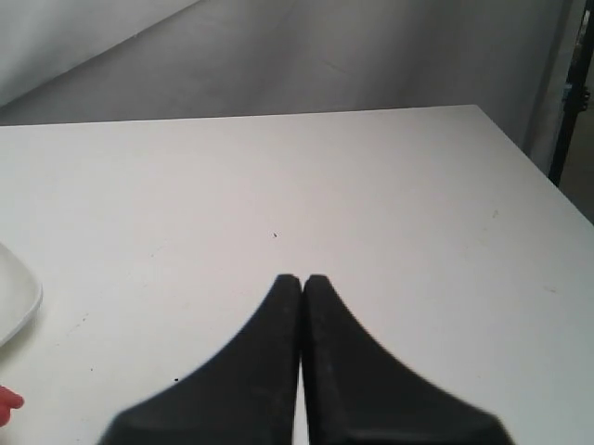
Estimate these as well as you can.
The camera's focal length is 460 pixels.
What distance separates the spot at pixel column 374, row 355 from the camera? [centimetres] From the viewpoint of this photo, the spot at pixel column 374, row 355 is 7.7 centimetres away.
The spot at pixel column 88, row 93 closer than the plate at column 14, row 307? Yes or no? no
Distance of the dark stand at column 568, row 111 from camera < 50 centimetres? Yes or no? no
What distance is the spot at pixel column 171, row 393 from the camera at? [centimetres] The camera is separated from the spot at pixel column 171, row 393 by 6.3 centimetres.
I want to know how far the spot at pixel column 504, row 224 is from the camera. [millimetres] The estimated depth of the spot at pixel column 504, row 224 from the camera is 435 millimetres.
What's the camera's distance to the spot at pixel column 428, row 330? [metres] The range from the camera to the spot at pixel column 428, row 330 is 0.334 metres.
